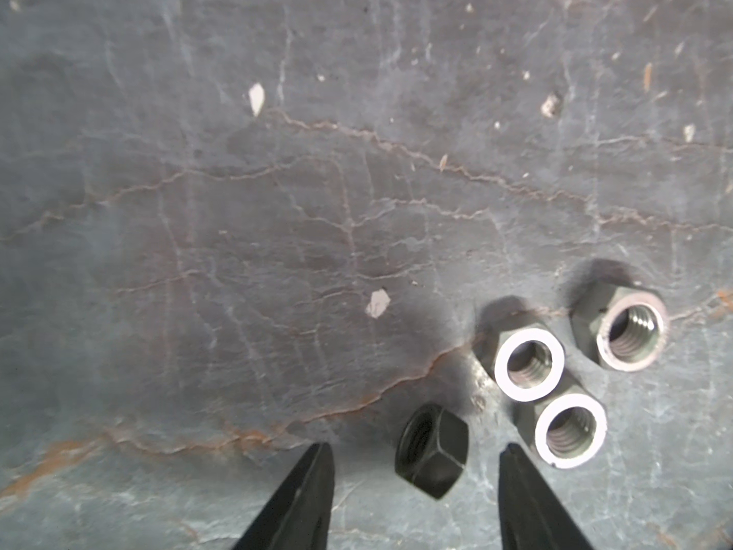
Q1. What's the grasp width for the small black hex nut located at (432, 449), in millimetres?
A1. I'd say 21 millimetres.

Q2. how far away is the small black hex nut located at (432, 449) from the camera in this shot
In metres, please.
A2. Roughly 0.09 metres.

